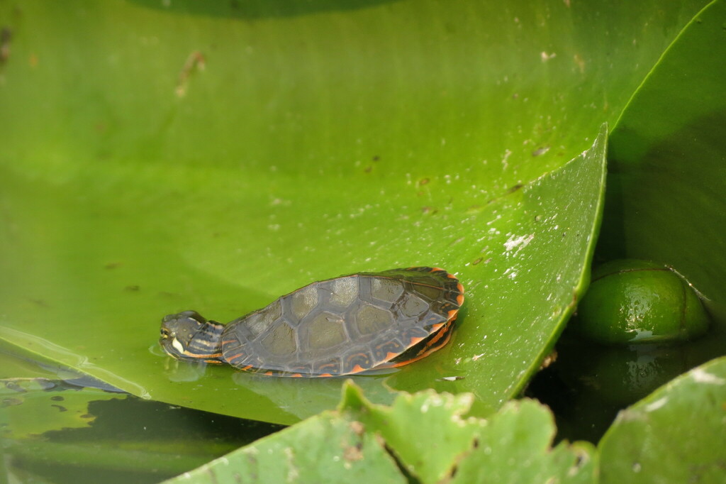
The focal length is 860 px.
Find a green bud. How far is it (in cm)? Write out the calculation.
Pixel: (639, 305)
Edge pixels: (581, 302), (705, 311)
Apparent span = √((705 − 581)² + (311 − 302)²) = 124 px
Physical span ≈ 3.2 cm
Depth = focal length × physical span ÷ apparent span = 860 × 3.2 ÷ 124 = 22.2 cm
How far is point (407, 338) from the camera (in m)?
0.23
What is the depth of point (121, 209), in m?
0.30
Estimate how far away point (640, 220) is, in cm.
23.0
